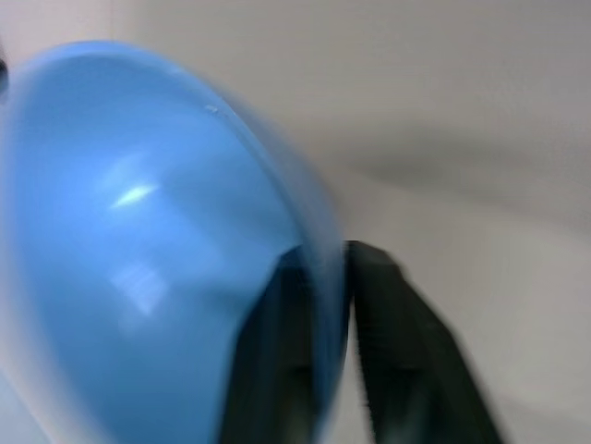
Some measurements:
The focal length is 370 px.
Please compute the straight-line distance between the blue bowl at (139, 260) and the point at (379, 50). Give it in cm. Tell me briefly.
Answer: Best guess: 12.7 centimetres.
Report the depth value at the point at (316, 274). Give it in cm. Answer in a sentence.
Answer: It's roughly 7.4 centimetres from the lens.
Which sits closer to the camera, the point at (495, 174) or the blue bowl at (139, 260), in this frame? Answer in a sentence.
Answer: The point at (495, 174) is closest.
Estimate, in the real 3D scene, the distance from the point at (111, 308) to the point at (316, 274). Give it in cm. Tell me briefly.
Answer: Roughly 11.8 centimetres in a straight line.
How far are the point at (495, 174) and the point at (553, 269) from each other in cm? Tell me briefly.
Answer: Estimated: 3.2 centimetres.
Compare the depth of the point at (553, 269) and the point at (111, 308). Which is farther? Tell me briefly.
Answer: the point at (111, 308)
How far away does the point at (123, 154) sit from the point where this was shot in cm? Tell me briefly.
Answer: About 14.3 centimetres from the camera.
Which is closer to where the photo was taken from, the point at (379, 50) or the point at (561, 228)? Answer in a sentence.
Answer: It's the point at (561, 228).
